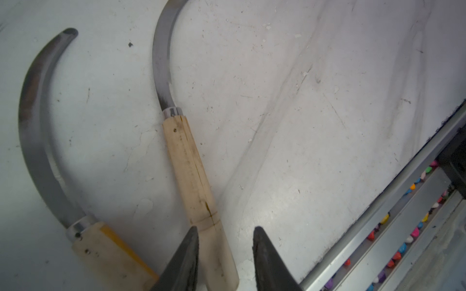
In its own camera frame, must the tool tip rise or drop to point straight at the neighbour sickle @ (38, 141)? Up.
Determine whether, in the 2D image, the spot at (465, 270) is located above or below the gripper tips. Below.
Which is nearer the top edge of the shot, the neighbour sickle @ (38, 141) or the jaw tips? The neighbour sickle @ (38, 141).
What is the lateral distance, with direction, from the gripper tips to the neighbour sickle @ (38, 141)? 6.0 inches left.
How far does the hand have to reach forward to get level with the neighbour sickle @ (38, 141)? 2.1 inches.
